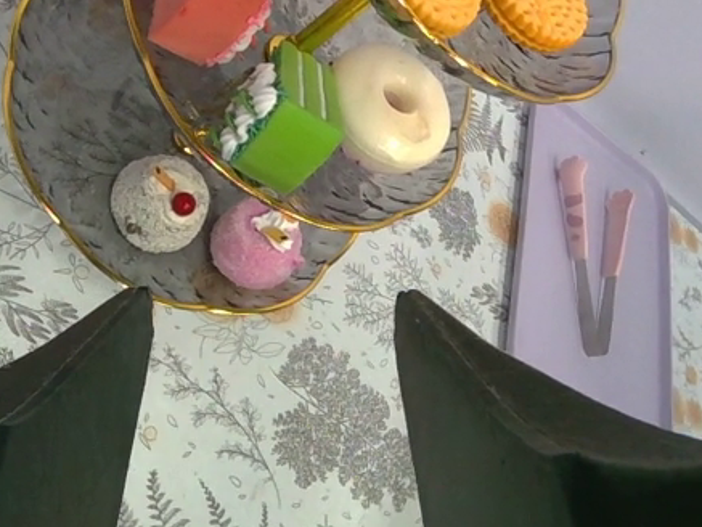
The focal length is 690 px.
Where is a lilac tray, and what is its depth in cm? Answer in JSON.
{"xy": [624, 378], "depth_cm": 62.6}
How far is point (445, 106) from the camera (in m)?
0.35
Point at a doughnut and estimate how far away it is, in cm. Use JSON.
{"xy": [392, 97], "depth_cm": 34.0}
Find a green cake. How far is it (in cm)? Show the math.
Position in the image: (278, 137)
Edges: (239, 88), (332, 152)
Size in pixels = √((332 - 239)² + (152 - 88)²) = 113 px
Physical size ≈ 4.6 cm
Depth = focal length · physical size / size in pixels = 690 · 4.6 / 113 = 28.1 cm
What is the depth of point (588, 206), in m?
0.67
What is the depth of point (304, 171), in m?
0.29
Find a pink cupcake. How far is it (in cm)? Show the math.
Position in the image: (254, 236)
Edges: (224, 213), (288, 277)
Size in pixels = √((288 - 224)² + (277 - 213)²) = 91 px
Physical size ≈ 5.3 cm
Depth = focal length · physical size / size in pixels = 690 · 5.3 / 91 = 40.2 cm
